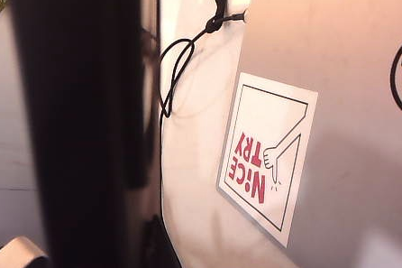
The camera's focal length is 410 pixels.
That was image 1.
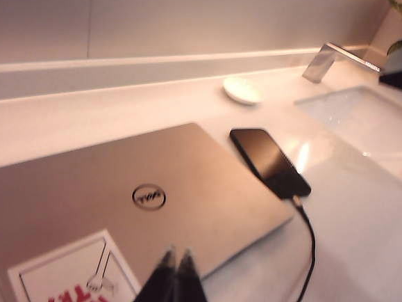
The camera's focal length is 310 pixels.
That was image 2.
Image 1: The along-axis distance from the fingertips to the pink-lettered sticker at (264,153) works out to 14.0cm.
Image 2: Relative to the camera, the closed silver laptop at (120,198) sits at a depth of 36.6cm.
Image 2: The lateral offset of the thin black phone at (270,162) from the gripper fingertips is 10.8cm right.
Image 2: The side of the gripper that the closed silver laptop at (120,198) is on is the left.
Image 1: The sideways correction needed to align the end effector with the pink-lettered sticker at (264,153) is 6.8cm right.
